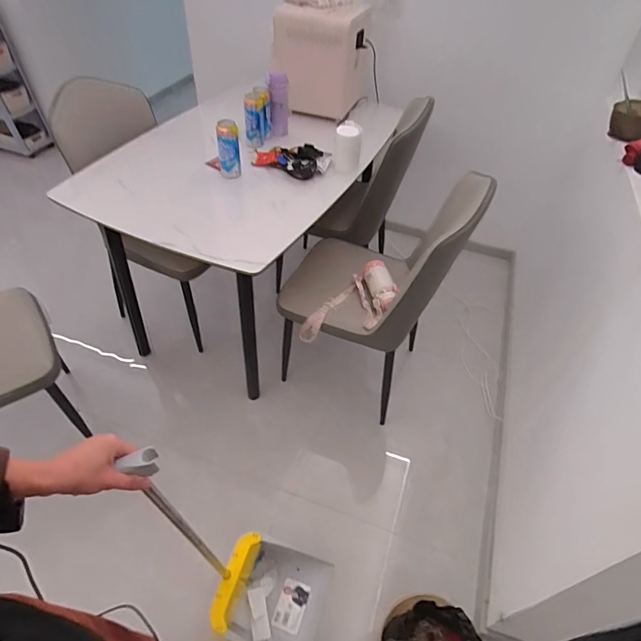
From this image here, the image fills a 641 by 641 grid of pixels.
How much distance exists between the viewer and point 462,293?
2019mm

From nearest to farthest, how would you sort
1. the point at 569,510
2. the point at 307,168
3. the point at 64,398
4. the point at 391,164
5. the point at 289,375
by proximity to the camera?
the point at 569,510 < the point at 64,398 < the point at 307,168 < the point at 391,164 < the point at 289,375

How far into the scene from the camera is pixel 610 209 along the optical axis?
79.40 inches

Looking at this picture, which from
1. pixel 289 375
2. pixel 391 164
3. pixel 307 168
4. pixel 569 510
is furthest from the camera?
pixel 289 375

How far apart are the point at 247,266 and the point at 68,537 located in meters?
1.041

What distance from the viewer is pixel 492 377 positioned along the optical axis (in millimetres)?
1825

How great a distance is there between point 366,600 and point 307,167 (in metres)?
1.380

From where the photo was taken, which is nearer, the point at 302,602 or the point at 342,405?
the point at 302,602

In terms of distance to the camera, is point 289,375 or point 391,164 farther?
point 289,375

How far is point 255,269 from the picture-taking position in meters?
1.082

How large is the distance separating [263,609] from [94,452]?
30.74 inches

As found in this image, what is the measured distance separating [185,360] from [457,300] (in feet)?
4.041

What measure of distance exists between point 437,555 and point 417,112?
1443mm

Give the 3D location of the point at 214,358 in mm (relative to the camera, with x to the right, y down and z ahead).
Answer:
(-435, 156, 1775)

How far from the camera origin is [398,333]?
4.211 feet

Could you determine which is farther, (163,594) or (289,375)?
(289,375)

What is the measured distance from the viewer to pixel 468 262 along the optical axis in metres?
2.163

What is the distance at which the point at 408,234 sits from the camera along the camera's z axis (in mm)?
2269

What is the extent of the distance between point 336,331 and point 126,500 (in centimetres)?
87.5

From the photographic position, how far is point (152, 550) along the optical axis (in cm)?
137.0

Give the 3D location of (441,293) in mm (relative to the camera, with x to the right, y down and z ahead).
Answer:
(537, -119, 1909)

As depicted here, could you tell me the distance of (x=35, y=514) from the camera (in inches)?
52.05

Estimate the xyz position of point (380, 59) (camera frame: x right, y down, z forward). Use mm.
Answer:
(236, -1021, 1684)
